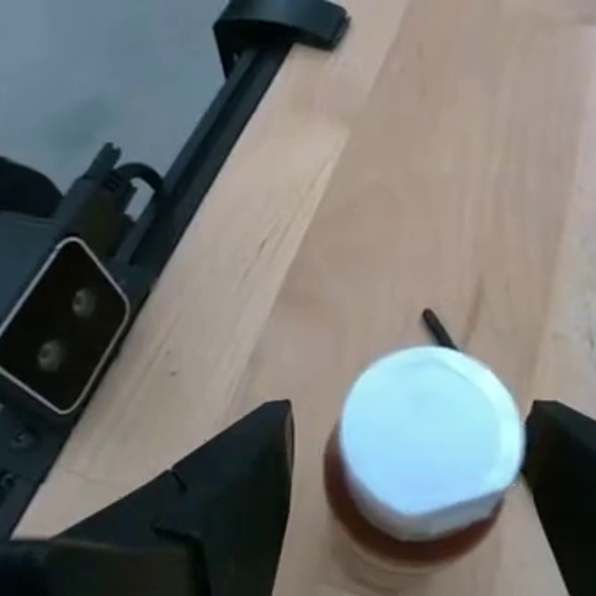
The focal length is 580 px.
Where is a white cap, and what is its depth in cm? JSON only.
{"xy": [429, 436], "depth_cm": 8.1}
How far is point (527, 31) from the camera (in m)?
0.280
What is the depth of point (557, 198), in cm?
23.0
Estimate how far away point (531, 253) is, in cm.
21.6
